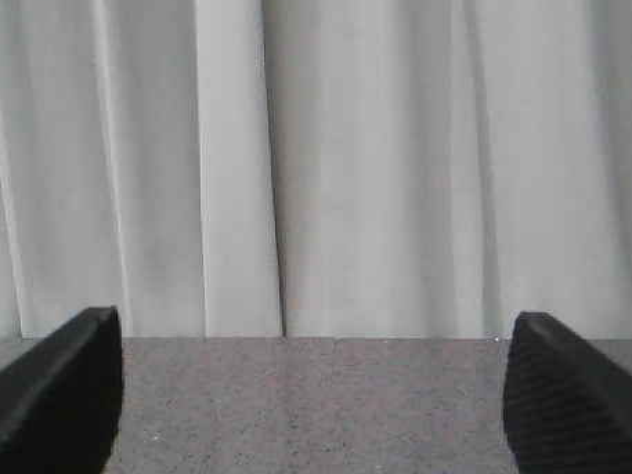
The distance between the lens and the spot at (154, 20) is 74.6 cm.
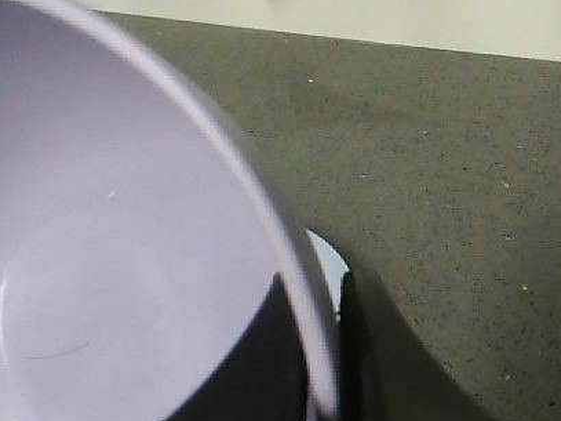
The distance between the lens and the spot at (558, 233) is 54.6 cm.
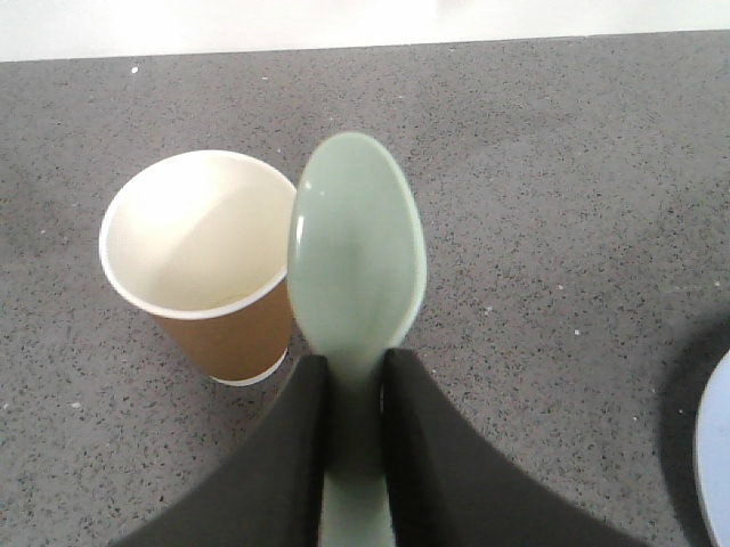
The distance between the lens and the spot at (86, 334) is 35.8 cm.
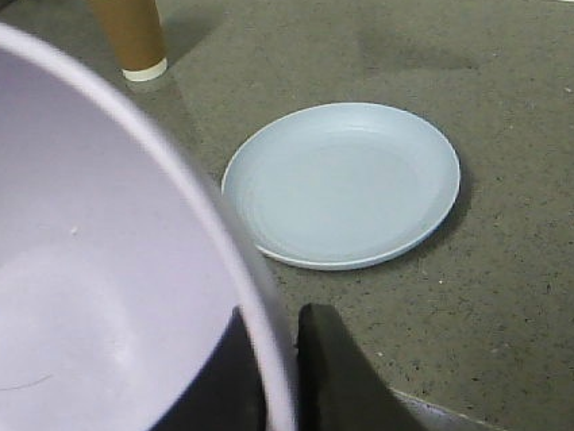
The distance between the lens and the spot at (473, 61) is 78.1 cm.
